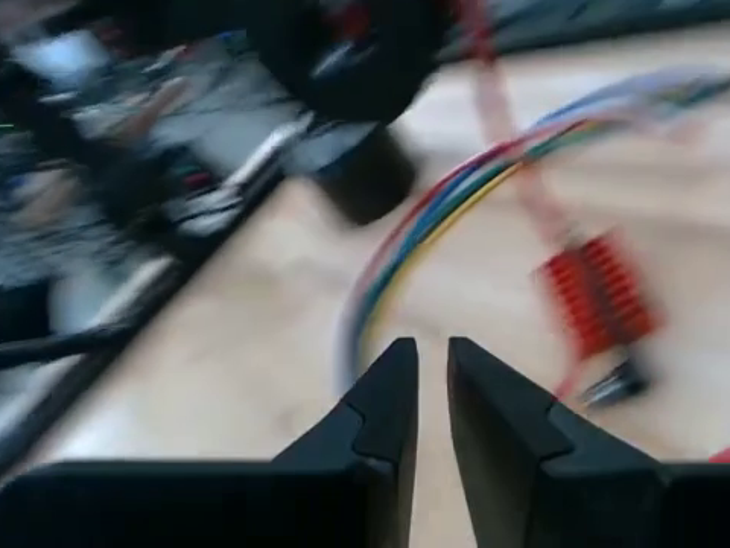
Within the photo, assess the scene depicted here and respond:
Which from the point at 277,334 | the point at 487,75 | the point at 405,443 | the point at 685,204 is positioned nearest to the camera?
the point at 405,443

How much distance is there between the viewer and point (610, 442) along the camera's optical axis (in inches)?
2.42

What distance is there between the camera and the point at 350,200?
449 millimetres

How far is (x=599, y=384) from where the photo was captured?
228 millimetres

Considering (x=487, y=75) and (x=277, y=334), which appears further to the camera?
(x=487, y=75)

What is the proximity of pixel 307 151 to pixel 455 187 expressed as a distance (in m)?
0.138

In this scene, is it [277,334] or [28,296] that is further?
[28,296]

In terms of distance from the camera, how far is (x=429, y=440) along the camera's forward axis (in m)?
0.278

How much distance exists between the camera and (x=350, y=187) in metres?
0.438

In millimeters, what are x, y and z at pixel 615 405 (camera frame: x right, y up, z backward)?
(119, -62, -228)

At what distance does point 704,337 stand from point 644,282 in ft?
0.150

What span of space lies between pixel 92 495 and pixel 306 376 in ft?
1.145

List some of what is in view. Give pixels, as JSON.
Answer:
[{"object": "coloured wires", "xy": [438, 206]}]

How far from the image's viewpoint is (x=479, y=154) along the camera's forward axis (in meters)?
0.425

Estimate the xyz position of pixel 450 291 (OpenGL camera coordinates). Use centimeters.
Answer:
(6.1, -1.2, -34.4)

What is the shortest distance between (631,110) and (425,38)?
26.3 centimetres

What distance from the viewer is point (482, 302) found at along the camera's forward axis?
0.320m

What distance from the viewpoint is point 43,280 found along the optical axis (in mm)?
2067
